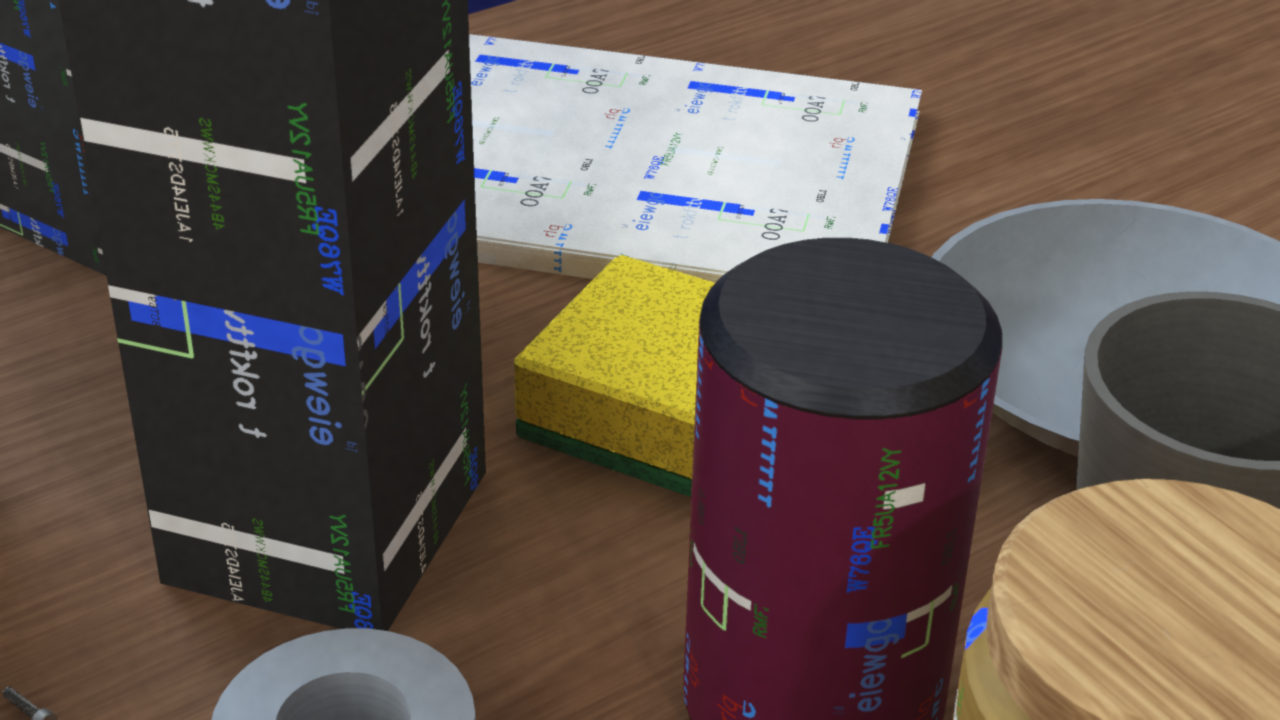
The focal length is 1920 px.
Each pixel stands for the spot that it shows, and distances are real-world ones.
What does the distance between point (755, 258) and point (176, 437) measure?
0.158 metres

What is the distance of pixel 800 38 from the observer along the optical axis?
31.21 inches

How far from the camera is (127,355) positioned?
474 millimetres

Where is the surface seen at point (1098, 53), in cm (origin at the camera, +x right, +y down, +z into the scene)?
(18.8, -12.6, 78.7)

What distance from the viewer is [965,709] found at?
14.21 inches

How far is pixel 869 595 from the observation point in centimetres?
42.3

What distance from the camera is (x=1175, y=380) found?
47.5 centimetres

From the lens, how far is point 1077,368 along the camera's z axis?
0.601 metres

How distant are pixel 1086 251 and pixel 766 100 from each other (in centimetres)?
15.0

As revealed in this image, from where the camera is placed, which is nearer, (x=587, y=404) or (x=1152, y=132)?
(x=587, y=404)

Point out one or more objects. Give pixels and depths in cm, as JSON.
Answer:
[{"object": "bolt", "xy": [28, 706], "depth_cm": 47.8}]

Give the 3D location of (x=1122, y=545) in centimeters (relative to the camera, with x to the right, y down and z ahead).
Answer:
(9.0, 3.5, 35.9)

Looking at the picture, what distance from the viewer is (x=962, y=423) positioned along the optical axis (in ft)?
1.328

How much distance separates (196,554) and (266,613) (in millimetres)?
24

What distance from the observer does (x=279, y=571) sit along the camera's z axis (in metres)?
0.501

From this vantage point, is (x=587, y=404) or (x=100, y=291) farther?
(x=100, y=291)

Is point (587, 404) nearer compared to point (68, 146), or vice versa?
point (587, 404)

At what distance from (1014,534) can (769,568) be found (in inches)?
2.95
